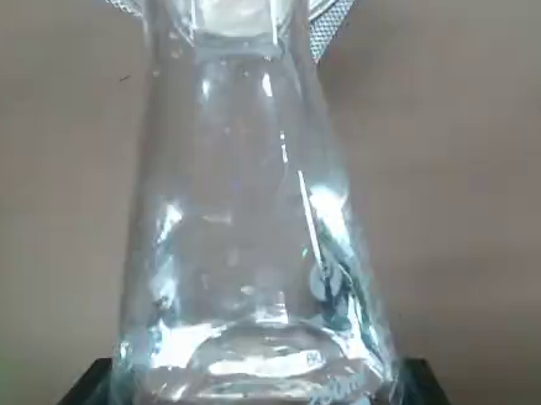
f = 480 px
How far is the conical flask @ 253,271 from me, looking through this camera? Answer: 25.2 cm
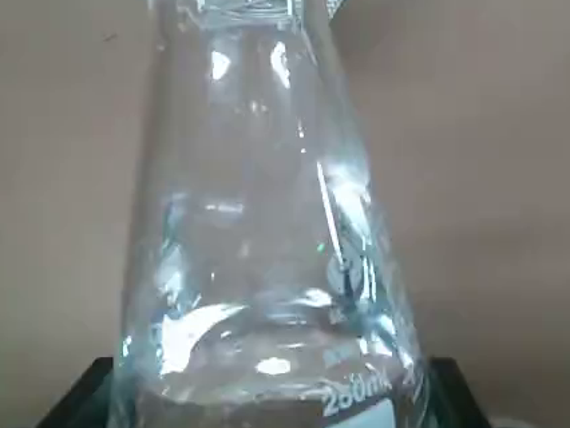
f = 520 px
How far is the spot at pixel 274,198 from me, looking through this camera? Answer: 28.8 cm
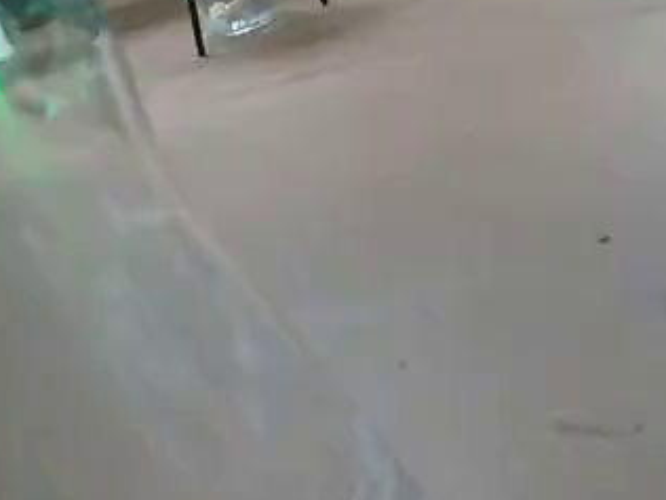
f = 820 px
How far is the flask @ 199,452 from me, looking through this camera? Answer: 22.7 cm
